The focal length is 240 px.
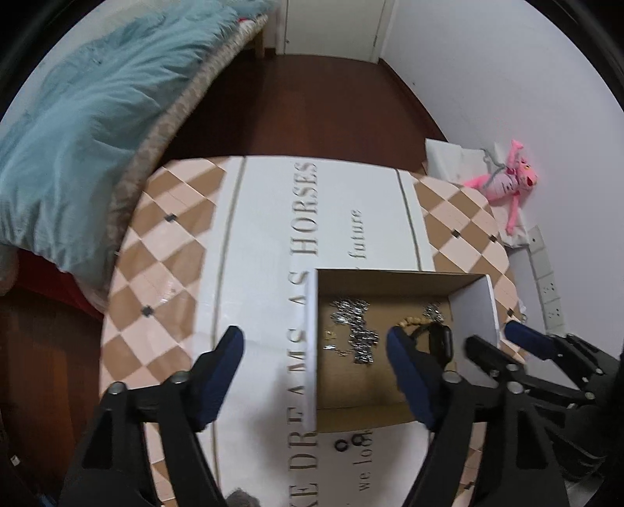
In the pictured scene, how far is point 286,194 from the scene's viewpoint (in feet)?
0.957

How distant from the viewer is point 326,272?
0.185 m

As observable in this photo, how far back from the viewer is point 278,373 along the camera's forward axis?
0.210 metres

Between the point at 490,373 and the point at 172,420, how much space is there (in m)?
0.167

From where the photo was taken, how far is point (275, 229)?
270mm

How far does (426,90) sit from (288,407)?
167.7cm

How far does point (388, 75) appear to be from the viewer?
149.9 centimetres

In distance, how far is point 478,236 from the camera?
303 millimetres

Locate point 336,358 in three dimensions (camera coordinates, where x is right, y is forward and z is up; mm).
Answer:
(22, 219, -91)

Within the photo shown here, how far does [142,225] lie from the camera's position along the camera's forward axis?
0.253 meters

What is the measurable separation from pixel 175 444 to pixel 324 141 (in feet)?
3.742

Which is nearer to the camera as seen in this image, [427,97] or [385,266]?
[385,266]

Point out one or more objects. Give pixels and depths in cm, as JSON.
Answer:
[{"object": "tablecloth", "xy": [257, 242], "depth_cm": 26.2}]

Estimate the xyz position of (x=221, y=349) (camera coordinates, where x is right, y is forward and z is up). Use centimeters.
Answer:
(-3.9, 9.1, -3.5)

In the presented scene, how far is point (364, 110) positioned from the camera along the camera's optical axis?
45.65 inches

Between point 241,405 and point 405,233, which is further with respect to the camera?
point 405,233

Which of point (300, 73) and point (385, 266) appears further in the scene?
point (300, 73)

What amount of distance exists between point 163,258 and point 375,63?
2462 mm
